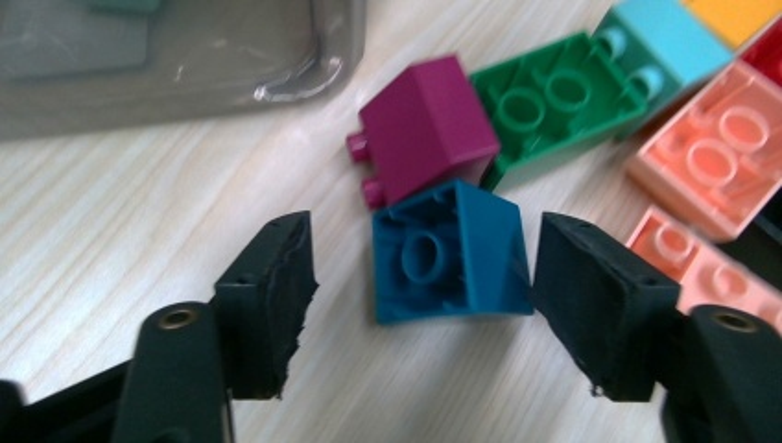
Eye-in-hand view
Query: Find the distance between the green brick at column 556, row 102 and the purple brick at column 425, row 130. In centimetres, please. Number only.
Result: 4.1
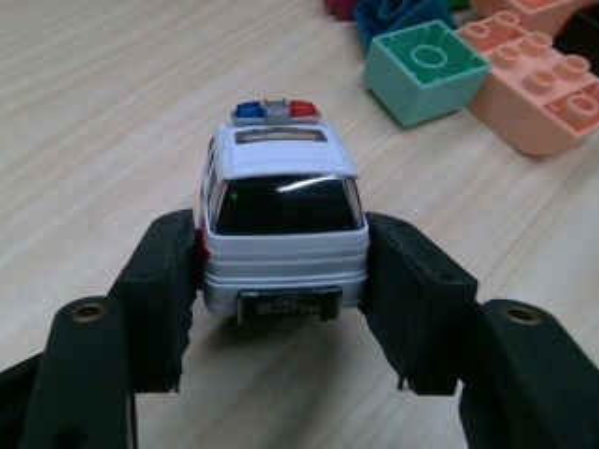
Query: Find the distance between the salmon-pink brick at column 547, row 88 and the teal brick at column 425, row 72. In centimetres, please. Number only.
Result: 4.2
